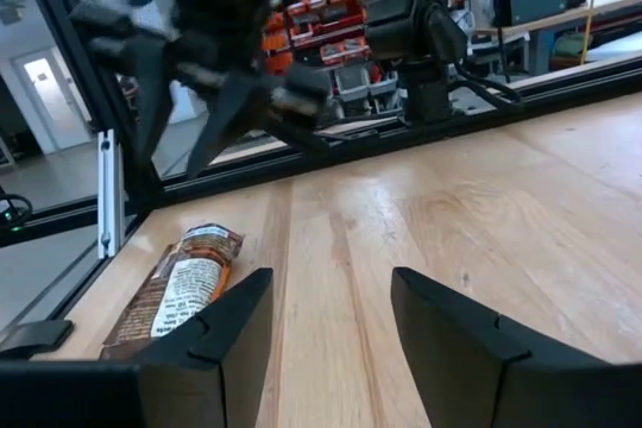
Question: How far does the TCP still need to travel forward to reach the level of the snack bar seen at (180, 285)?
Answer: 13.2 centimetres

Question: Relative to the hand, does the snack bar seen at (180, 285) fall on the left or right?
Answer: left

